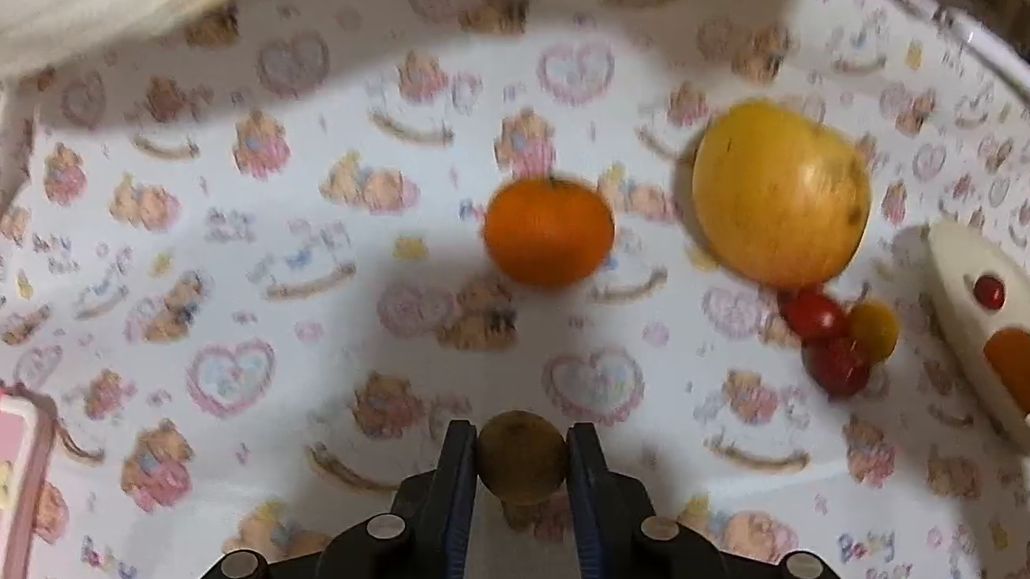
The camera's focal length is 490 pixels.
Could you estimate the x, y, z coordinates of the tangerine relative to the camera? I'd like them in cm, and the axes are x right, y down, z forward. (1.1, -2.8, 17.1)
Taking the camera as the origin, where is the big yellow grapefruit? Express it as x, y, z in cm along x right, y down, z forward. (10.5, -4.7, 16.5)
